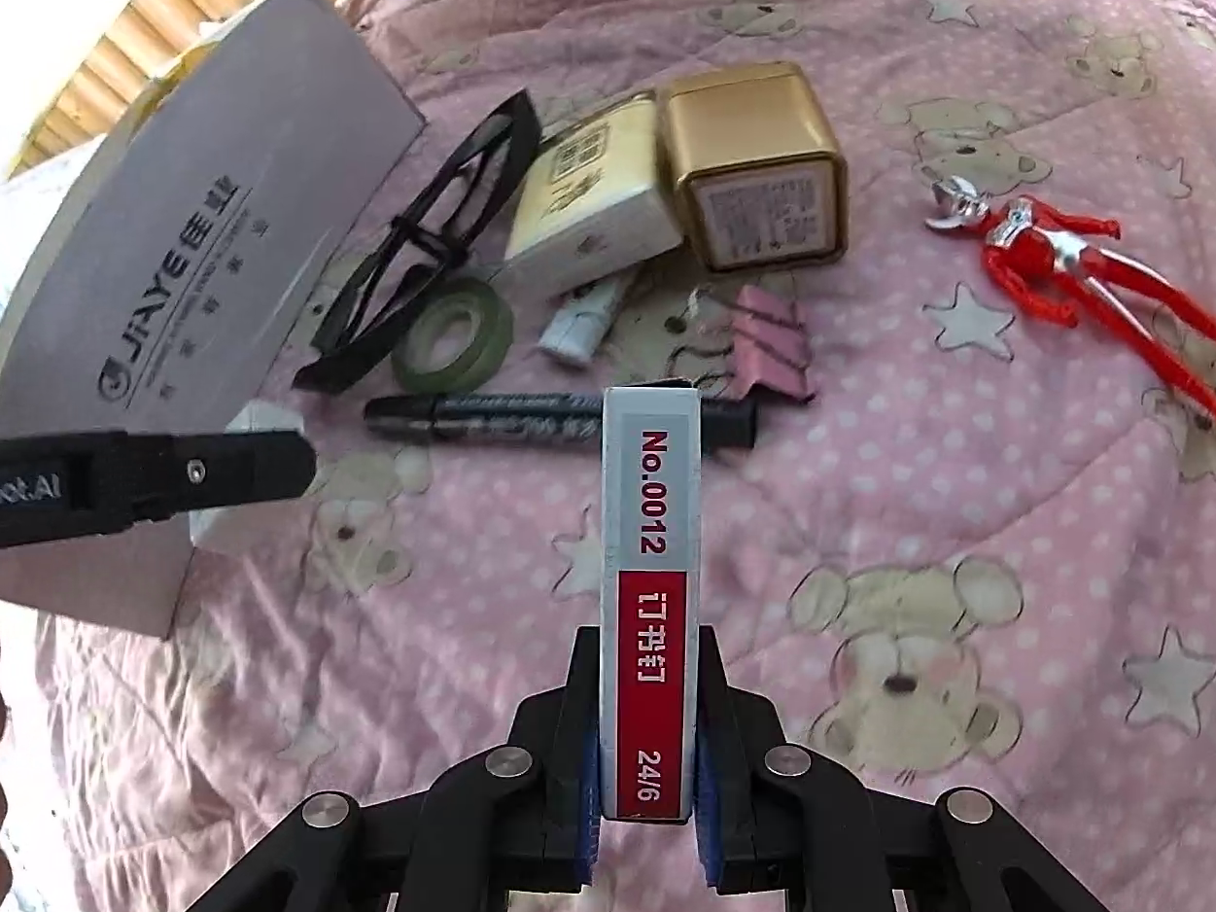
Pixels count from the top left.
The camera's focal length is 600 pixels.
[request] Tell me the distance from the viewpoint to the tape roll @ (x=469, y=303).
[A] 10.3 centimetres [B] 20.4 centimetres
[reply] B
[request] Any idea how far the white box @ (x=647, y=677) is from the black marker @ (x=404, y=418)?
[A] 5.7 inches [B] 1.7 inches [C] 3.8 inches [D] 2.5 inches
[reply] A
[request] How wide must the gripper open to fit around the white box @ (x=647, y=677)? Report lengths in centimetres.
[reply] 1.3 centimetres
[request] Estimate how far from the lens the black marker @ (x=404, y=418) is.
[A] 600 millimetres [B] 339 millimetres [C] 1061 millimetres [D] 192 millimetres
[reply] D
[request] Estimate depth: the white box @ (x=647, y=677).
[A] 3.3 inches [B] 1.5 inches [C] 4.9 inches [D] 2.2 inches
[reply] A
